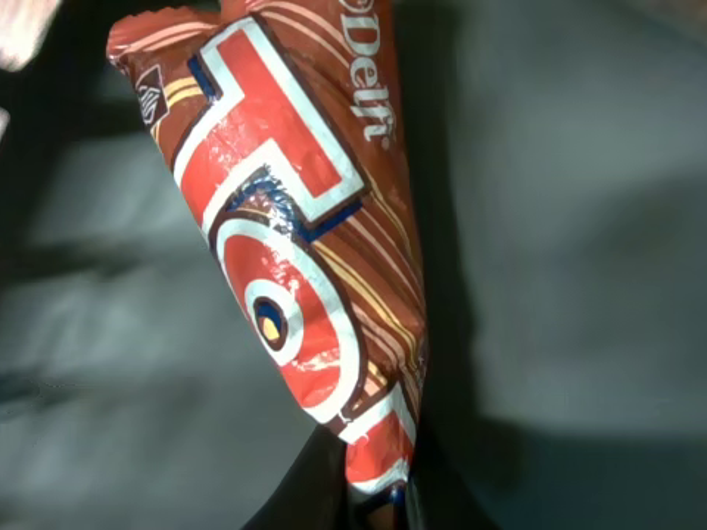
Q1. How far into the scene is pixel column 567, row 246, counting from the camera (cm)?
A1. 8.8

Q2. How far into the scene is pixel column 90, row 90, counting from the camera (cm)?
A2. 9.6

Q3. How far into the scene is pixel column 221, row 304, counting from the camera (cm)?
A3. 10.3

